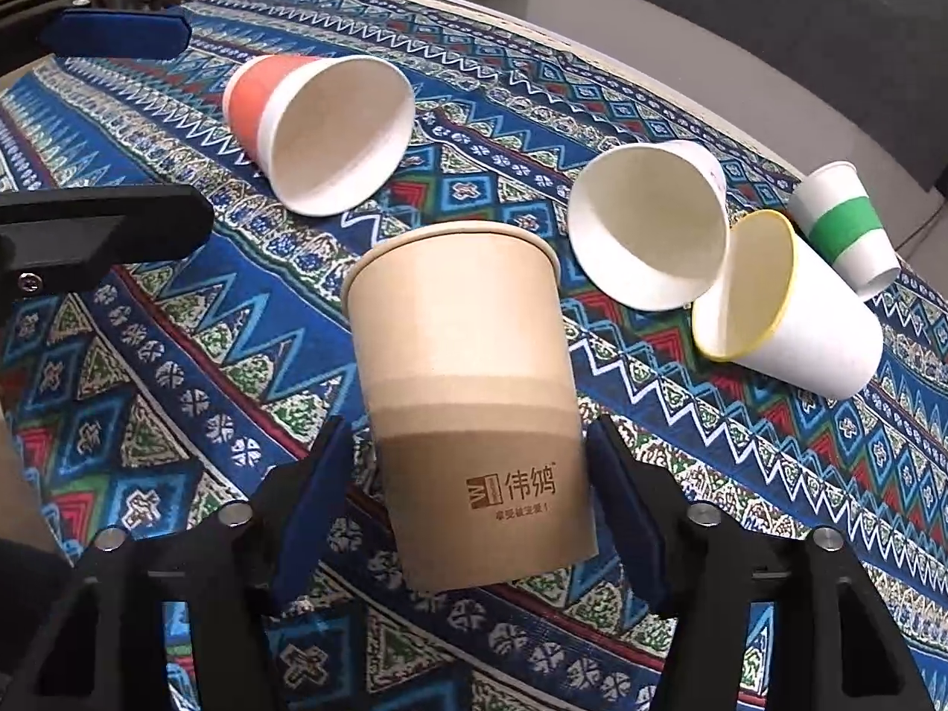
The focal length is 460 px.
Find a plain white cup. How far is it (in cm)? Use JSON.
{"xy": [649, 222], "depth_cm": 20.4}
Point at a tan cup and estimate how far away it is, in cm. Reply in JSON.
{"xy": [454, 309], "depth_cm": 10.5}
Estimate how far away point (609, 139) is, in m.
0.306
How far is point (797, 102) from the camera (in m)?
0.764
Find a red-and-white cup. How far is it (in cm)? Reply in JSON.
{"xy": [325, 128], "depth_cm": 19.1}
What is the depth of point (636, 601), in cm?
12.5
